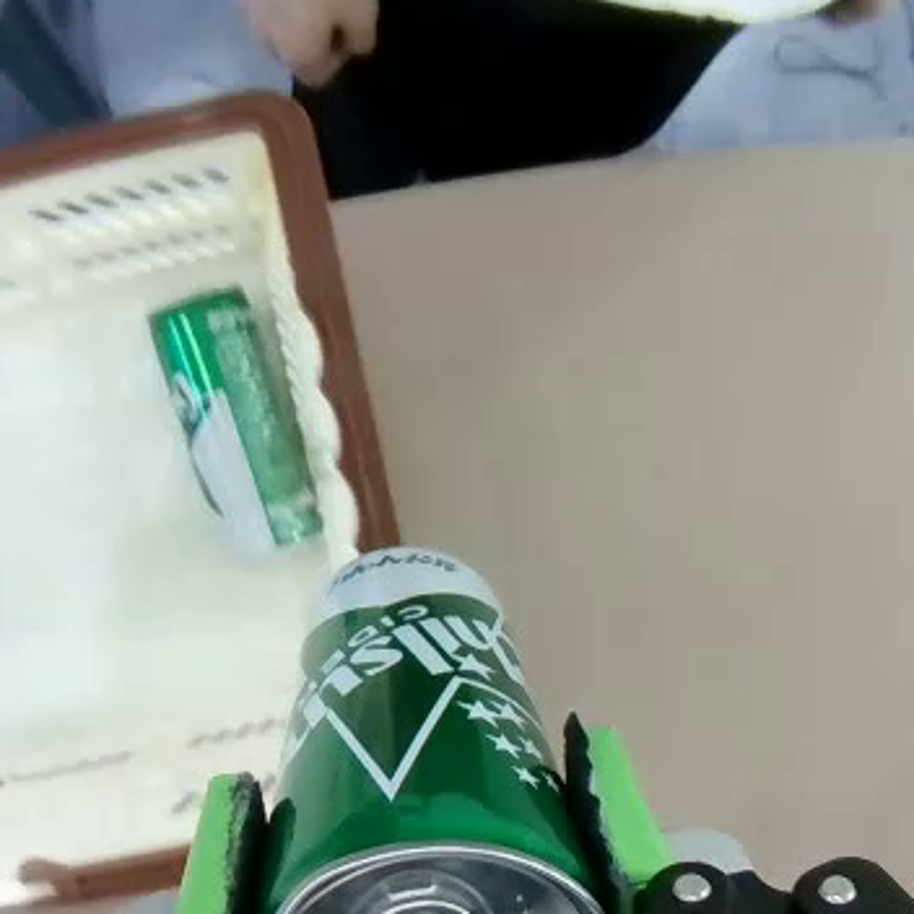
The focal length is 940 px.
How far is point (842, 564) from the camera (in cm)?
53.6
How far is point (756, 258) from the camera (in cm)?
51.5
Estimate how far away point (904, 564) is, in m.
0.542
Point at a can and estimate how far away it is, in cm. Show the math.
Position in the image: (234, 411)
Edges: (195, 296), (278, 545)
Size in pixels = sqrt((278 - 195)**2 + (545 - 296)**2) = 262 px
Real size ~ 12.7 cm
Depth = focal length * real size / size in pixels = 940 * 12.7 / 262 = 45.6 cm
